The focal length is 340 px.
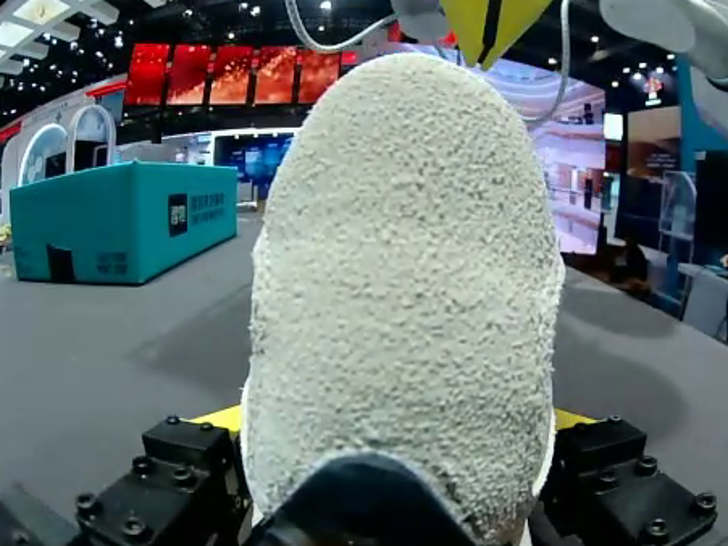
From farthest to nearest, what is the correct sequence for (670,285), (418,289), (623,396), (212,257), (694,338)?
(670,285) > (212,257) > (694,338) > (623,396) > (418,289)

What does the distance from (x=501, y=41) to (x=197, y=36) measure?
255.78 inches

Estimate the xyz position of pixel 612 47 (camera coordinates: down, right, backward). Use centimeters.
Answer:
(-337.7, 345.1, -315.5)

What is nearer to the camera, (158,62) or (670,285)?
(670,285)

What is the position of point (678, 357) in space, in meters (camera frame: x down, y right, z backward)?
(0.069, 0.254, -0.184)

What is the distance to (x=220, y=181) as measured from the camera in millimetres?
569

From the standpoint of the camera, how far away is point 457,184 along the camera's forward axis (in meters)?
0.05

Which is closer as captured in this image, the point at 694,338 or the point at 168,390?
the point at 168,390

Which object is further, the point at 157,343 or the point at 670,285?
the point at 670,285

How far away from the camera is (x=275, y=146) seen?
210.21 inches

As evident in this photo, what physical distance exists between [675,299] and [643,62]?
3.84m

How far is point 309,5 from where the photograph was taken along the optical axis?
417.9 cm

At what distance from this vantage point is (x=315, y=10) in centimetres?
426.4

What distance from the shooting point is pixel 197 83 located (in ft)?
15.16

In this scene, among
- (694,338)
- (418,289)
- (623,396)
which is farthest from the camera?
(694,338)

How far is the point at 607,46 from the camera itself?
3.20 m

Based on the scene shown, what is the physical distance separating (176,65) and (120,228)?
20.253ft

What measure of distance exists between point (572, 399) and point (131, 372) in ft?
0.88

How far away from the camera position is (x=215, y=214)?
0.56m

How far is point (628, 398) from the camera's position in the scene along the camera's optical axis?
149 millimetres

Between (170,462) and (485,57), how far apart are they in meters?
0.15

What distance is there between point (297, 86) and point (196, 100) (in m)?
1.76

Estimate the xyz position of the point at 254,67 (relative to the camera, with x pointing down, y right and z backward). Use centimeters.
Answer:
(-337.6, -192.1, -472.5)
